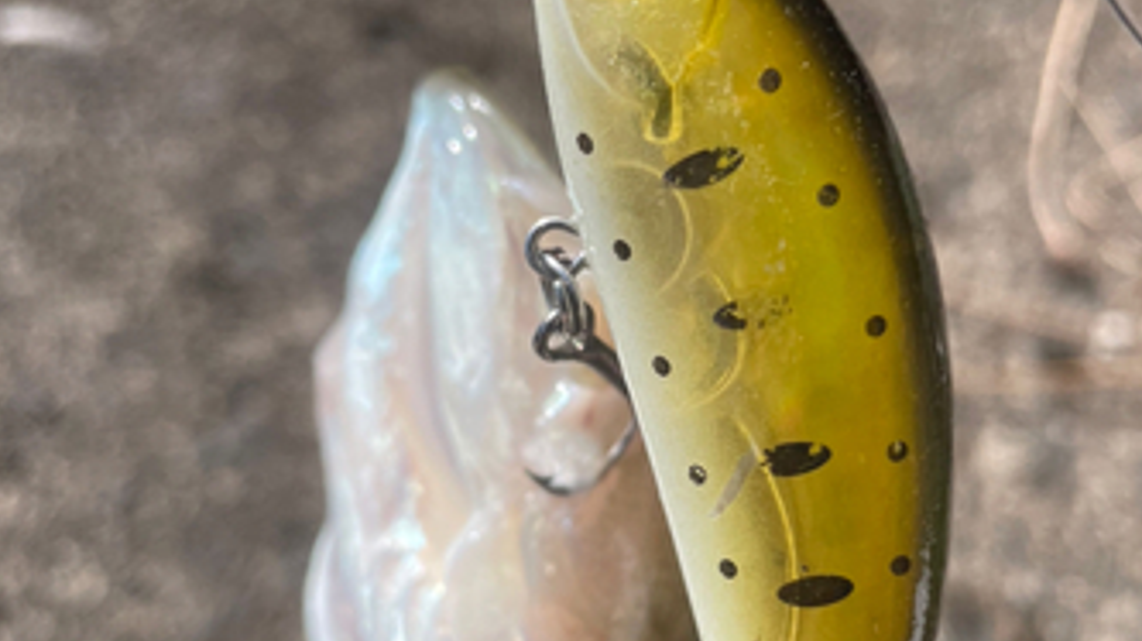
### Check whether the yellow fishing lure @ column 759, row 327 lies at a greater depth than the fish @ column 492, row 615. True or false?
False.

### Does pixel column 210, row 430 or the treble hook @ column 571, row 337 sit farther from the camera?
pixel column 210, row 430

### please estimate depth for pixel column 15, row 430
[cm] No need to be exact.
21

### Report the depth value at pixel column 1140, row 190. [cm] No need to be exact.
23

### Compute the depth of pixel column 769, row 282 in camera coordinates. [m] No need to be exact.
0.12

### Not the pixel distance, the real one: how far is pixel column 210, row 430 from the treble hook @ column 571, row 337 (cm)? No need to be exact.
9

